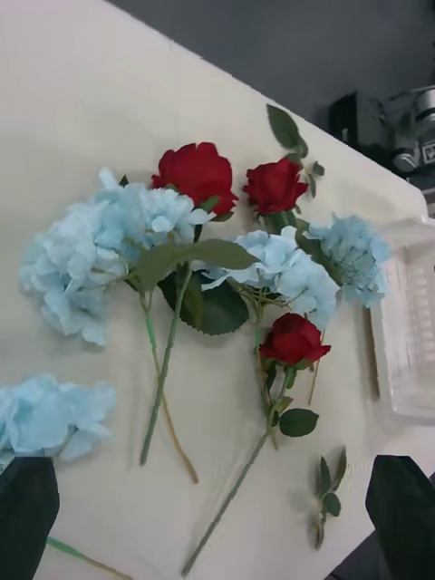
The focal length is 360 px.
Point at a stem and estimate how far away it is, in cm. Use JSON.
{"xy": [167, 357], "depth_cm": 34.5}
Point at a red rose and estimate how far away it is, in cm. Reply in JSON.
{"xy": [201, 172], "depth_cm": 33.3}
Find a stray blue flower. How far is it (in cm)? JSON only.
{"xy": [281, 265], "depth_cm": 37.4}
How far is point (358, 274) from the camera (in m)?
0.540
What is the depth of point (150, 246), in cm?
29.2
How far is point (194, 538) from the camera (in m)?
0.370
